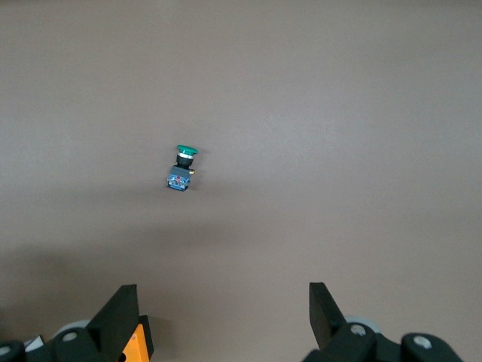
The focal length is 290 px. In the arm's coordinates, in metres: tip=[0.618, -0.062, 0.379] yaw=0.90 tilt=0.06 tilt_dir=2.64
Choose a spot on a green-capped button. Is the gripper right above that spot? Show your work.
Green-capped button: at (181, 168)
Going straight down, the gripper lands at: (237, 202)
Offset right in the picture ~ -0.096 m
Offset up in the picture ~ 0.065 m
Picture right, in the arm's axes = (cos(yaw), sin(yaw)) = (cos(0.90), sin(0.90)) = (0.622, 0.783)
Picture up, in the arm's axes = (-sin(yaw), cos(yaw)) = (-0.783, 0.622)
Move = offset right * picture right + offset up * picture up = -0.096 * (0.622, 0.783) + 0.065 * (-0.783, 0.622) = (-0.111, -0.035) m
Target = tip + move = (0.618, -0.062) + (-0.111, -0.035) = (0.507, -0.097) m
Length of the move = sqrt((-0.111)**2 + (-0.035)**2) = 0.116 m
Lined up (within 0.02 m)? 0.116 >= 0.02, so no
